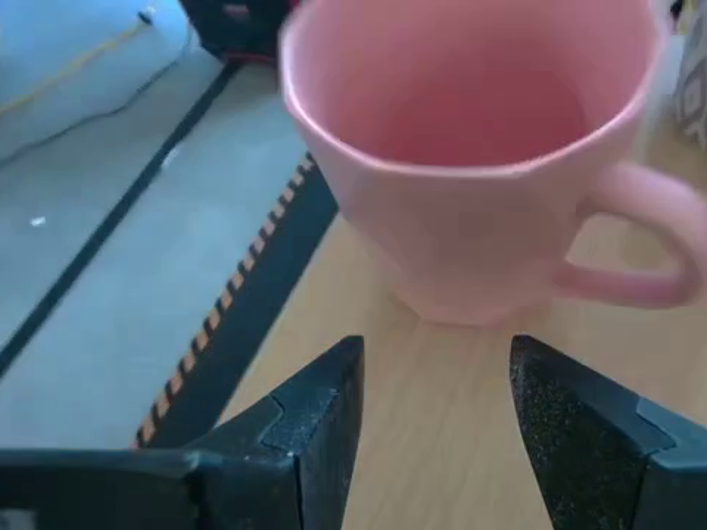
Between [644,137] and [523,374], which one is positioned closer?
[523,374]

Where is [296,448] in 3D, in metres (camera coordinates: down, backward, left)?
(0.023, -0.059, 0.007)

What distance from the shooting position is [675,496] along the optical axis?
0.050 metres

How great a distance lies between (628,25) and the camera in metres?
0.104

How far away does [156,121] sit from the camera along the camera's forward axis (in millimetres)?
1758

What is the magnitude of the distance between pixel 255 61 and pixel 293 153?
517 mm

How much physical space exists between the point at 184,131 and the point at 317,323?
1.686m

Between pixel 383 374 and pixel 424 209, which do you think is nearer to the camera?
pixel 424 209

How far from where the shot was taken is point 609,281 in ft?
0.418

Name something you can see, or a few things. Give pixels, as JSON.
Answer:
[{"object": "pink mug", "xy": [483, 164]}]

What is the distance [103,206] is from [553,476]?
5.742ft

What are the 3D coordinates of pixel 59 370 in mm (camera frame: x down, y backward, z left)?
(281, -1324, 778)

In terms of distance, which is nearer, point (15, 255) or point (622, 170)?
point (622, 170)

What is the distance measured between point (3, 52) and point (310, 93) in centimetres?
270.8

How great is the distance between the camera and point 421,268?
0.134m

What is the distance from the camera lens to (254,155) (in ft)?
5.174

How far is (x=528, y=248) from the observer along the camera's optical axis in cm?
11.7

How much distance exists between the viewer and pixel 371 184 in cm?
10.3
